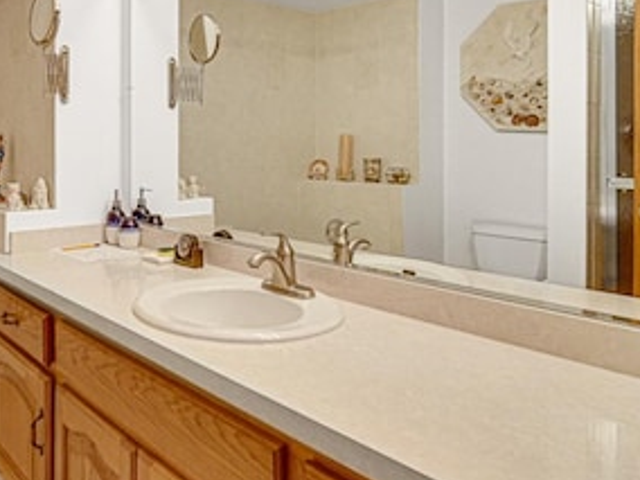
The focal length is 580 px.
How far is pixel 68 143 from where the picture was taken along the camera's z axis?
1.89m

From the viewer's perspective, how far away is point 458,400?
3.07ft

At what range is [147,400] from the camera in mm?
1107

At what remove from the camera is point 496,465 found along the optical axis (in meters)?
0.77

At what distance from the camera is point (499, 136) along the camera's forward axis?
4.06 feet

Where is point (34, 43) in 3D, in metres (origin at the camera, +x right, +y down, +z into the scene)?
(-1.05, -0.72, 1.90)

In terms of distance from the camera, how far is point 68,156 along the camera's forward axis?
6.23 ft

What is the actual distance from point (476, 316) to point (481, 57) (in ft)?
1.65

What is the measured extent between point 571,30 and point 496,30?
0.13m

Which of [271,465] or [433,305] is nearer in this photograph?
[271,465]

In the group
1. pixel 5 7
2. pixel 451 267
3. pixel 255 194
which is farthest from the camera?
pixel 5 7

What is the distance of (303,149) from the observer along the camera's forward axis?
1.57 m

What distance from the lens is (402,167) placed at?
1409 millimetres

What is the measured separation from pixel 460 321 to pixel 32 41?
1.72 metres

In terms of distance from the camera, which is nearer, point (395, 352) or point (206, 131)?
point (395, 352)

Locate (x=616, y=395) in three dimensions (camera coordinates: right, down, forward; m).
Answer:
(0.40, 0.21, 1.01)

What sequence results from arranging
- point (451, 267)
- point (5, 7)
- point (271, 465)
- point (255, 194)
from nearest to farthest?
point (271, 465)
point (451, 267)
point (255, 194)
point (5, 7)

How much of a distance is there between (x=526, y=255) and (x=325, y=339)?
413 millimetres

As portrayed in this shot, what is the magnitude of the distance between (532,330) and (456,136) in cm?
39

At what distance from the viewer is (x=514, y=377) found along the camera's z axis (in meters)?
1.04

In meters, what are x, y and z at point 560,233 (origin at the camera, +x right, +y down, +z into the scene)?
(0.41, -0.03, 1.19)

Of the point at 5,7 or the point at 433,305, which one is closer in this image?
the point at 433,305

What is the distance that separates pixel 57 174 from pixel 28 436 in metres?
0.85
